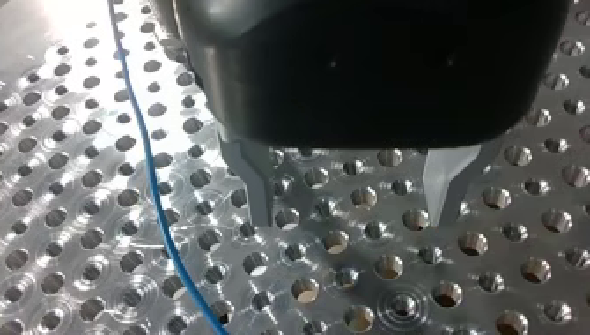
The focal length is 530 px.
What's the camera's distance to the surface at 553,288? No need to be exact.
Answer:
16 centimetres.
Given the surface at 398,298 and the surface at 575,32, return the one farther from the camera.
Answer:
The surface at 575,32.
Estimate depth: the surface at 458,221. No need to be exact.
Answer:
18 centimetres.
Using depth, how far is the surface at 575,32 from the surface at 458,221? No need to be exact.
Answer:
10 centimetres.
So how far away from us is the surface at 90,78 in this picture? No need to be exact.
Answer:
25 centimetres.
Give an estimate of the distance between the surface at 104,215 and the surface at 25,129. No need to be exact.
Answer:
7 centimetres.
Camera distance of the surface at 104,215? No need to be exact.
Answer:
20 centimetres.
